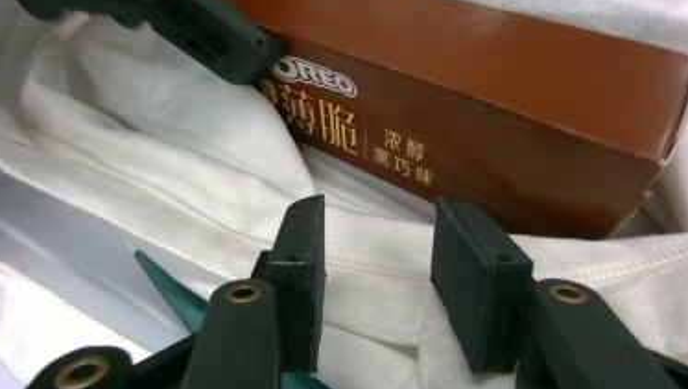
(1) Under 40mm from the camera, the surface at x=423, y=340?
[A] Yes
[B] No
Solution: [B] No
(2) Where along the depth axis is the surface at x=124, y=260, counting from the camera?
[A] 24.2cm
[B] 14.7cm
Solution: [B] 14.7cm
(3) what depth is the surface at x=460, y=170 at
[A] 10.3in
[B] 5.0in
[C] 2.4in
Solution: [B] 5.0in
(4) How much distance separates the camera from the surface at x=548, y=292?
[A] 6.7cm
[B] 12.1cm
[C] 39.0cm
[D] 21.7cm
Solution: [A] 6.7cm
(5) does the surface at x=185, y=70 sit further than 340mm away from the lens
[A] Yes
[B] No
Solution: [B] No
